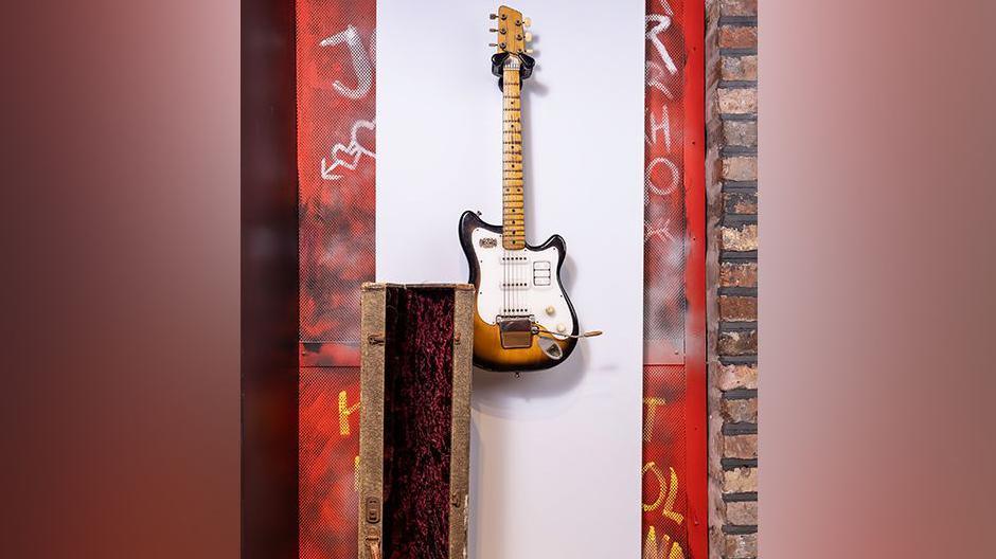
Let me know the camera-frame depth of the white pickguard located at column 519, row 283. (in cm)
205.4 cm.
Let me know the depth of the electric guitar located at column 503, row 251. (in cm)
206.0 cm.
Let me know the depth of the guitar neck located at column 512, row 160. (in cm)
206.2 cm.
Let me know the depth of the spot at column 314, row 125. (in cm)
214.3 cm.
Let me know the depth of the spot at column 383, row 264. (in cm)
212.6 cm.
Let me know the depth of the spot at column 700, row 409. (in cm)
218.1 cm.
